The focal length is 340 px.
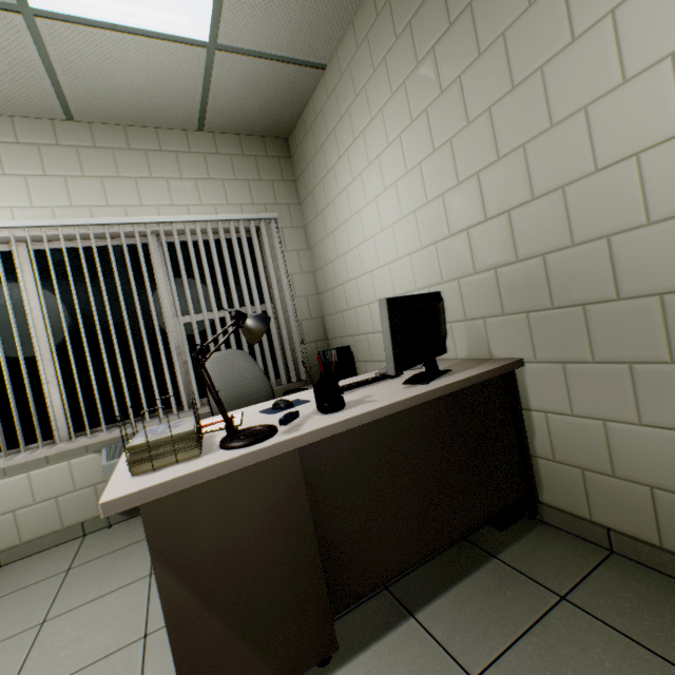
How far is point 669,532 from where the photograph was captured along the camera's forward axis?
51.6 inches

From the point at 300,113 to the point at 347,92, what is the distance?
2.78 ft

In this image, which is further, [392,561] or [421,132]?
[421,132]

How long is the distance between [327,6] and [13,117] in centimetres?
253

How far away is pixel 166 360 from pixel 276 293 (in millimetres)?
1201

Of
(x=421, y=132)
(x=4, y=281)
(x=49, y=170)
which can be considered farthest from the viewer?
(x=49, y=170)

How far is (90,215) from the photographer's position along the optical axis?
110 inches

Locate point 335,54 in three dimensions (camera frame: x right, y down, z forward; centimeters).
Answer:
(-1, -219, 261)

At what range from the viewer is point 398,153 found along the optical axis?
2.22m

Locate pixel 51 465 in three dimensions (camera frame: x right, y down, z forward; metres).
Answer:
(-2.20, 0.98, 2.59)

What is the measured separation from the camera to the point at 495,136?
5.32 feet

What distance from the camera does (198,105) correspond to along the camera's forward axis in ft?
9.44

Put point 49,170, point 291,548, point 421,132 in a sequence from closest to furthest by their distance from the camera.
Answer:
point 291,548
point 421,132
point 49,170

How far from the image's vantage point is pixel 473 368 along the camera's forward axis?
1.69 metres

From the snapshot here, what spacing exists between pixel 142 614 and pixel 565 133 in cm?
292

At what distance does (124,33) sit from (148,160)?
3.32 feet

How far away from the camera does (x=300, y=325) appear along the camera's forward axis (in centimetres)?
356

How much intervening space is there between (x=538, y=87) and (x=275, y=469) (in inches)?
73.3

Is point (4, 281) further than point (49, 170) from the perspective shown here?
No

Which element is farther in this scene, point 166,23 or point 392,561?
point 166,23

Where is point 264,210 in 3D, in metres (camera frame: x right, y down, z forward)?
(-0.75, -1.31, 3.47)

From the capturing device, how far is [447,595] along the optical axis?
1437 millimetres

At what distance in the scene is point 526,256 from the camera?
160 centimetres
